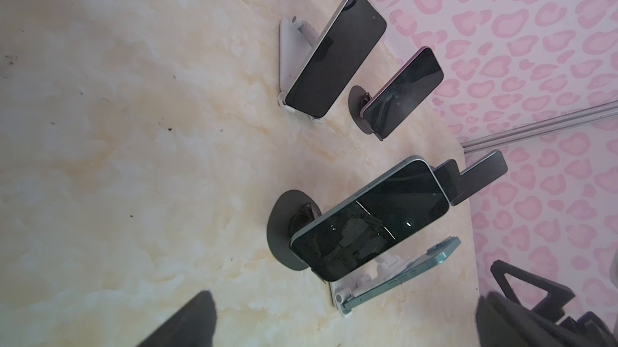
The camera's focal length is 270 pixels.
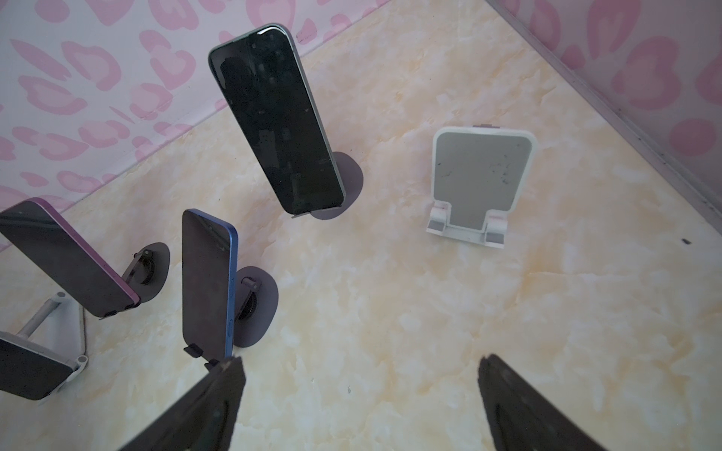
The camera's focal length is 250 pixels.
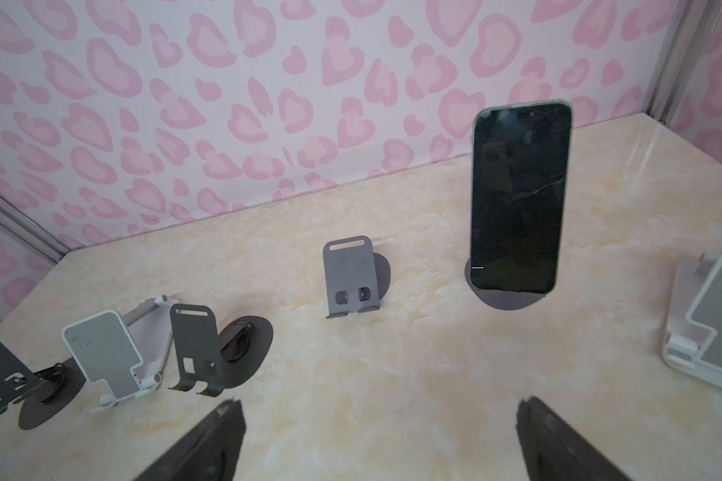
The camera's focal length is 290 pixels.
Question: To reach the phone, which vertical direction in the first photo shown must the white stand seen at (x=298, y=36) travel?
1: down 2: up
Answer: 1: down

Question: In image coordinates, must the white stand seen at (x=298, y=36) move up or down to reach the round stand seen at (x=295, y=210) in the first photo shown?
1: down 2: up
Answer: 1: down

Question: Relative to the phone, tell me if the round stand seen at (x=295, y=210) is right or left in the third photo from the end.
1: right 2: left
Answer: 2: left

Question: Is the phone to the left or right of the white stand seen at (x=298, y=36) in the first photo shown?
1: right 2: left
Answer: 1: right

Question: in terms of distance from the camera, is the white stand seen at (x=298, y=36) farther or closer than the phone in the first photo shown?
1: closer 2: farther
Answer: 2: farther

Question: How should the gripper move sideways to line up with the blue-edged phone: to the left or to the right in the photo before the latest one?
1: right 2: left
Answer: 2: left

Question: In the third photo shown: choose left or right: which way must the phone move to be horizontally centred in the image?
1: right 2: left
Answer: 2: left

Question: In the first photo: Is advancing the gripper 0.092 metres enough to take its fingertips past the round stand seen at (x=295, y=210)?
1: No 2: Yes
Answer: 1: No

